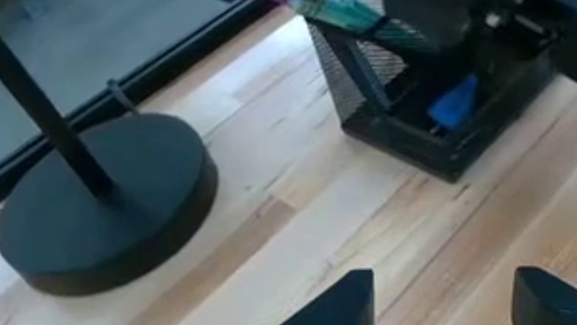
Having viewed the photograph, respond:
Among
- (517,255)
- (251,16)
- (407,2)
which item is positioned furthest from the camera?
(251,16)

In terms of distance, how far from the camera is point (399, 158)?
1.357 ft

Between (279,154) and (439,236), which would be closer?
(439,236)

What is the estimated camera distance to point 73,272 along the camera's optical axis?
40.3 cm

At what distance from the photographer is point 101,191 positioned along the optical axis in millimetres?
446

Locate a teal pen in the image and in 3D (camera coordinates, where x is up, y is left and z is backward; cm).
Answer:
(346, 16), at (8.6, -3.5, -36.6)

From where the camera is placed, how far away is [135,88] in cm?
56.3

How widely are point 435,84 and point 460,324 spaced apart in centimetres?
15.9

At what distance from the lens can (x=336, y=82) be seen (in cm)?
42.3

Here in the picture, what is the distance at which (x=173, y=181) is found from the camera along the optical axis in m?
0.432

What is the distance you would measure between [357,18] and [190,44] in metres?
0.256

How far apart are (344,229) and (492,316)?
113mm

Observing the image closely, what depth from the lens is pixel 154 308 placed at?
15.36 inches

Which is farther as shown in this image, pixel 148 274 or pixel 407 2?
pixel 148 274

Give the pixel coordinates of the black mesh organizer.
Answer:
(416, 111)

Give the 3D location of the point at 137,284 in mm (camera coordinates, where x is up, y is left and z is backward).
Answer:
(-78, 94, -410)

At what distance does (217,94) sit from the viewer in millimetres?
540

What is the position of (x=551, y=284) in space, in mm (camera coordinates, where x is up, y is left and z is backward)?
(-19, -41, -91)

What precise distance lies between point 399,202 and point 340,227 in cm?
4.1
